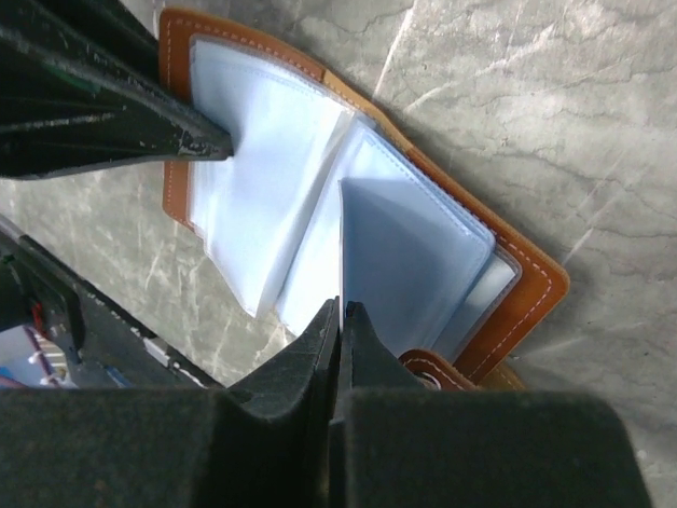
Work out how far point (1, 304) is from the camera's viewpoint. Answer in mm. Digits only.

417

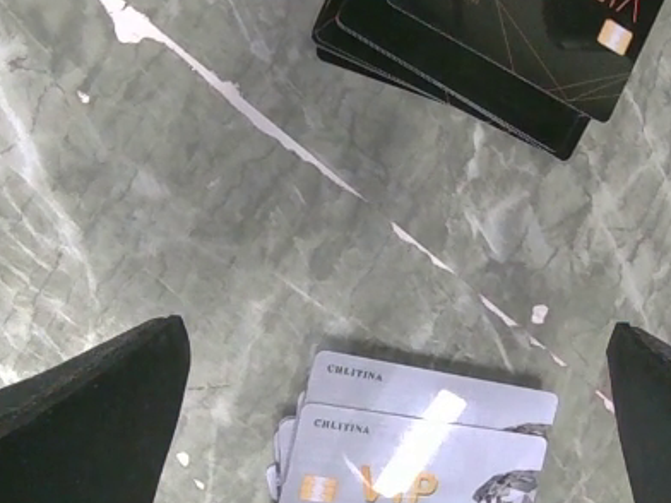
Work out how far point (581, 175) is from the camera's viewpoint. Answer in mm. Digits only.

251

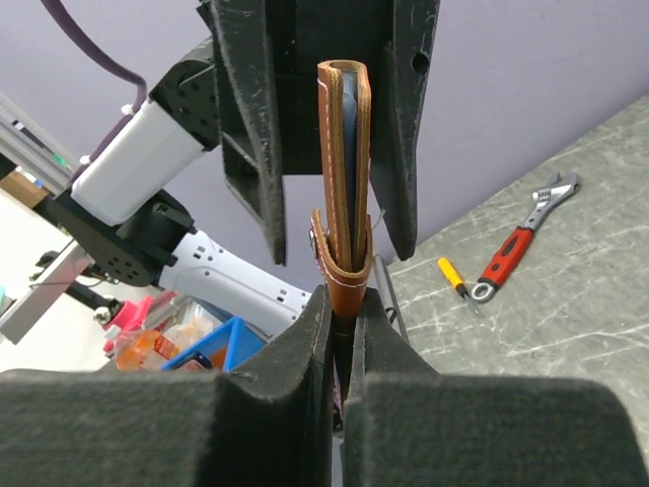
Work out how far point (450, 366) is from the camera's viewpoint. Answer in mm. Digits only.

563

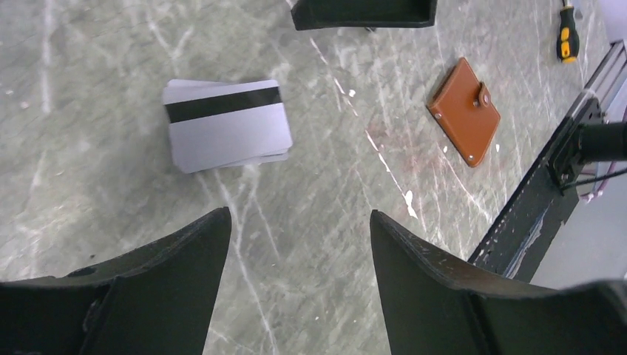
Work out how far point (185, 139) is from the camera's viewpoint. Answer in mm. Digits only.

217

